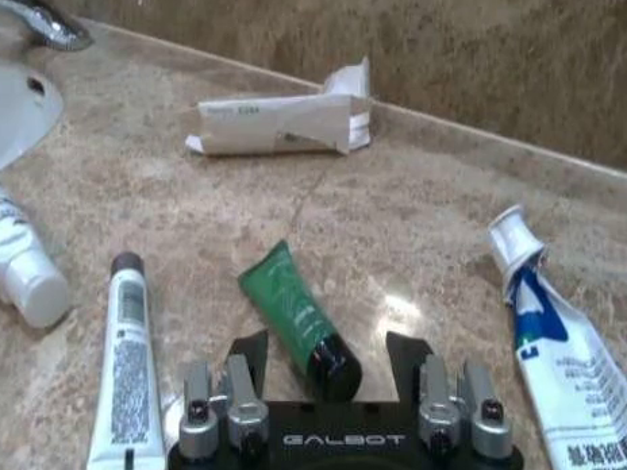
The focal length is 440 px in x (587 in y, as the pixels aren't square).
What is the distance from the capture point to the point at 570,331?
0.238 m

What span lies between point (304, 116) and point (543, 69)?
0.623ft

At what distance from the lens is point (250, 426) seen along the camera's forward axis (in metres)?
0.121

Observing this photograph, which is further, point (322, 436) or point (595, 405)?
point (595, 405)

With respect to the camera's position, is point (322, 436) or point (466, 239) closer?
point (322, 436)

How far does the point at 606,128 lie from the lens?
0.329 metres

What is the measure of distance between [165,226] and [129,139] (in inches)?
4.97

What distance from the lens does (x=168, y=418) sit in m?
0.228

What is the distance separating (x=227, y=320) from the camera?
0.266m

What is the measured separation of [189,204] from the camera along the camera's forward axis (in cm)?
34.2

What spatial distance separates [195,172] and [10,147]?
23.2cm

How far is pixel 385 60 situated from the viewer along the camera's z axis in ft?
1.329

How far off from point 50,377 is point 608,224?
364 millimetres

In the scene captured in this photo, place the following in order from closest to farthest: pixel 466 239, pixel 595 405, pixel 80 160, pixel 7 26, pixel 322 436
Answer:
pixel 322 436 → pixel 595 405 → pixel 466 239 → pixel 80 160 → pixel 7 26

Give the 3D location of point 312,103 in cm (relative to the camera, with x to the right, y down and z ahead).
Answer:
(-0.1, -8.2, 36.2)

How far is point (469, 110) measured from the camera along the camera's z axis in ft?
1.243

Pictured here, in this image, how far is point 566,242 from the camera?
0.298m

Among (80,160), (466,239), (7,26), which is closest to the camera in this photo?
(466,239)

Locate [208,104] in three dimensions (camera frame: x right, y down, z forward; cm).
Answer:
(-8.9, -8.3, 36.6)

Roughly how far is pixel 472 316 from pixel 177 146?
27.7cm

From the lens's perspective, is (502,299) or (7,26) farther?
(7,26)

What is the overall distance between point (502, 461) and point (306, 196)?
0.778ft

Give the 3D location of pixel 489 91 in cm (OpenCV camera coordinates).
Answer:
(14.8, -9.1, 36.5)
